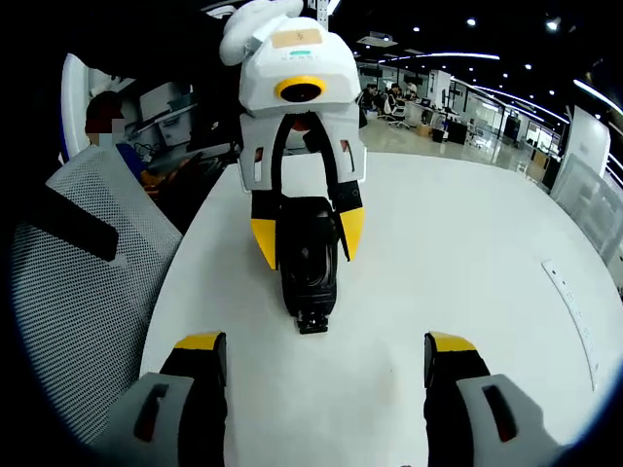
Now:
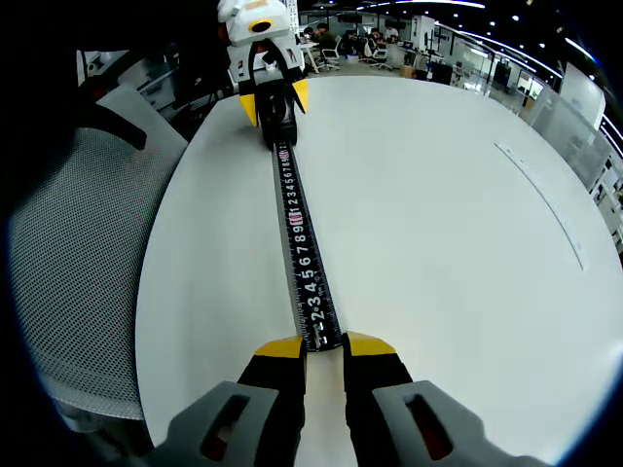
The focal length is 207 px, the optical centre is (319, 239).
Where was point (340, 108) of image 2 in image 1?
[384, 226]
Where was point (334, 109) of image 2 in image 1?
[376, 228]
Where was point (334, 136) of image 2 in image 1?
[381, 298]
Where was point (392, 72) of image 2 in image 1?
[410, 131]
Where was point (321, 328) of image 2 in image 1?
out of view
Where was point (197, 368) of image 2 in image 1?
out of view
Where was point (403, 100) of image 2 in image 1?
[452, 205]
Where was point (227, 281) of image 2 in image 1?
out of view
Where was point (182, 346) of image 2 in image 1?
out of view
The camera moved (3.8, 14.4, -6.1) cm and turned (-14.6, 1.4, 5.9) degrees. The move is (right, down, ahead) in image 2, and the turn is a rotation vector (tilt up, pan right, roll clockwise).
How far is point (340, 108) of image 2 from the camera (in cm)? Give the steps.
In image 1: (384, 226)
Lens distortion: too large to triangulate
Depth: about 32.2 cm
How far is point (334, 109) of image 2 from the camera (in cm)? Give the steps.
In image 1: (376, 228)
Lens distortion: too large to triangulate
Depth: about 31.9 cm
